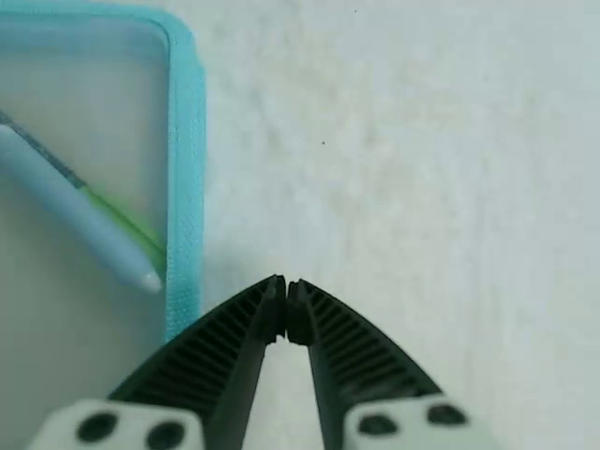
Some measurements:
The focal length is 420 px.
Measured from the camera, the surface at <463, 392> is 16.4 centimetres away.
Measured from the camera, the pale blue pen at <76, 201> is 16.0 centimetres away.
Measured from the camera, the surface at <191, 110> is 18.0 centimetres away.
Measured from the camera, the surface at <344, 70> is 20.0 centimetres away.
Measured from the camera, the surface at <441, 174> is 19.1 centimetres away.
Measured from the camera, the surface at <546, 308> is 17.9 centimetres away.
